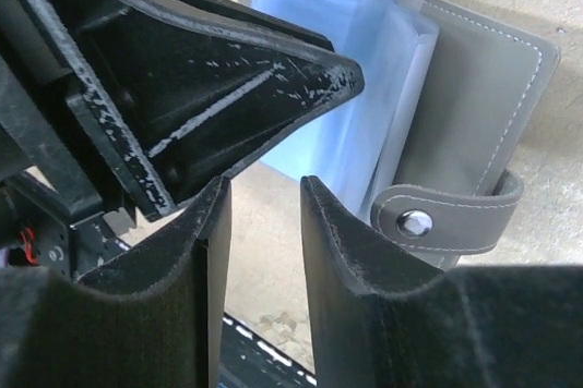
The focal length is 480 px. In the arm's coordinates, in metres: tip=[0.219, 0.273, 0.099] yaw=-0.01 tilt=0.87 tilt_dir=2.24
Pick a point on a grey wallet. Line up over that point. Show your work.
Grey wallet: pixel (494, 62)
Spot straight below the gripper: (350, 145)
Gap right in the image ≈ 0.052 m
Gap up in the image ≈ 0.037 m
Image right, in the arm's axes = (cos(yaw), sin(yaw)) = (cos(-0.01), sin(-0.01)) = (1.000, -0.010)
Image up, in the arm's axes = (-sin(yaw), cos(yaw)) = (0.010, 1.000)
Move = gap right · image right + gap up · image up = 0.052 · (1.000, -0.010) + 0.037 · (0.010, 1.000) = (0.052, 0.036) m
New position = tip + move = (0.219, 0.273) + (0.052, 0.036) = (0.271, 0.309) m
Distance to move = √(0.052² + 0.036²) = 0.063 m
Lined up to begin with (within 0.02 m)? 0.063 ≥ 0.02, so no
